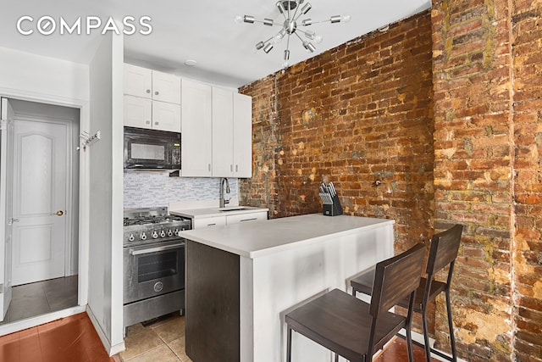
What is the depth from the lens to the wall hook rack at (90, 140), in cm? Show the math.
Edge pixels: (79, 137), (100, 137)
True span parallel to the image plane ≈ 22.5 cm
Apparent span = 100 − 79 = 21 px
Focal length ≈ 290 px
Depth = focal length × true span ÷ apparent span = 290 × 22.5 ÷ 21 = 310.7 cm
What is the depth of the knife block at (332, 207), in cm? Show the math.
Edge pixels: (335, 194), (335, 216)
True span parallel to the image plane ≈ 20.4 cm
Apparent span = 216 − 194 = 22 px
Depth = focal length × true span ÷ apparent span = 290 × 20.4 ÷ 22 = 268.9 cm
